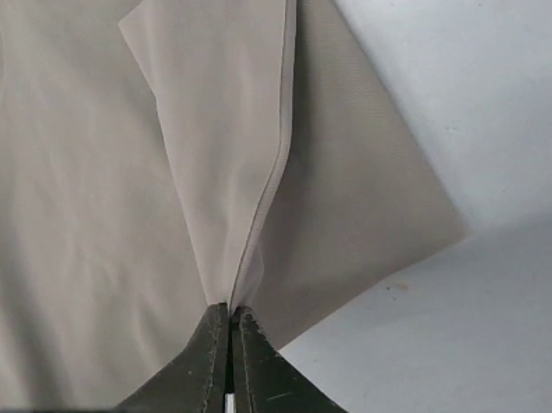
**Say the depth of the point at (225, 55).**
0.166 m

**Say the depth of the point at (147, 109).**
0.178 m

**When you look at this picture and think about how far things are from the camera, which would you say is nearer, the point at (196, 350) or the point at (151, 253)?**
the point at (196, 350)

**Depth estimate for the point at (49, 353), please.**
0.197 m

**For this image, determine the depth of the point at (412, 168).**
0.162 m

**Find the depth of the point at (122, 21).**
0.178 m

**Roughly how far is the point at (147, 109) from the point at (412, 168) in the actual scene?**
0.085 m

